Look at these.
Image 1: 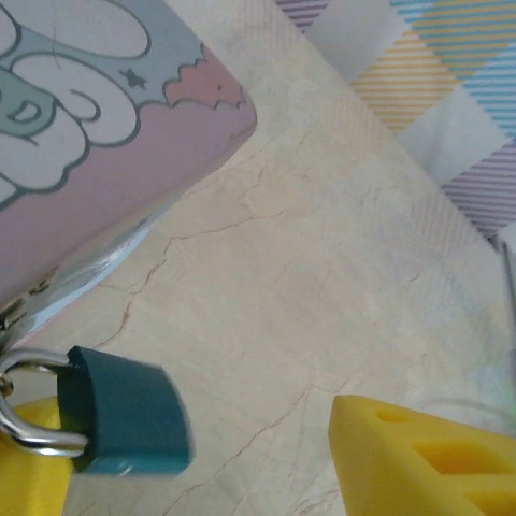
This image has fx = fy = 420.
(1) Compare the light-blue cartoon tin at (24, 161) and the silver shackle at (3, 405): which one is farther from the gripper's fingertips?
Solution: the light-blue cartoon tin
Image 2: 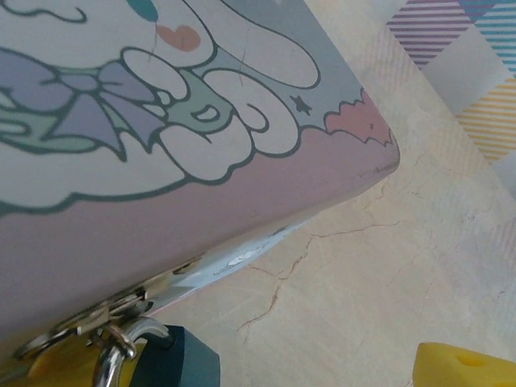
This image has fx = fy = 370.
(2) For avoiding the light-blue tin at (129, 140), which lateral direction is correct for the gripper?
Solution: right
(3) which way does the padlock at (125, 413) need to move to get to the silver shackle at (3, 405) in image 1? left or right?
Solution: left
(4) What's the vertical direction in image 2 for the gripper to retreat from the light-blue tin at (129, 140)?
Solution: down
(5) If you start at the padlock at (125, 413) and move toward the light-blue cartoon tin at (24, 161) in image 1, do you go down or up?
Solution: up
